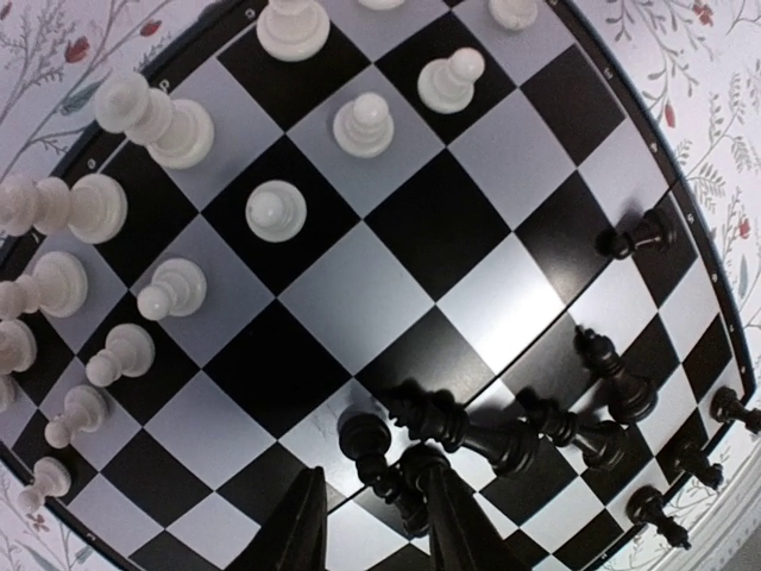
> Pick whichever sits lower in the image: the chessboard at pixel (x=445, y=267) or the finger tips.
the finger tips
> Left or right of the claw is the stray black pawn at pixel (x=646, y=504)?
right
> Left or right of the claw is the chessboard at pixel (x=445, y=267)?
right
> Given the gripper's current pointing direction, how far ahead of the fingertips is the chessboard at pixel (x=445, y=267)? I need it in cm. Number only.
4.1
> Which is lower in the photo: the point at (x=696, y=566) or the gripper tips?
the point at (x=696, y=566)
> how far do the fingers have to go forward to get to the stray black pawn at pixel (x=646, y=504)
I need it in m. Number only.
0.017
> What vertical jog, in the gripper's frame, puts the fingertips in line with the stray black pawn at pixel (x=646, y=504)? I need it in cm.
down: 6.3
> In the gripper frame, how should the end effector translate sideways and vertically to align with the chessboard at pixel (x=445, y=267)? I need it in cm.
right: 1.9 / up: 4.2
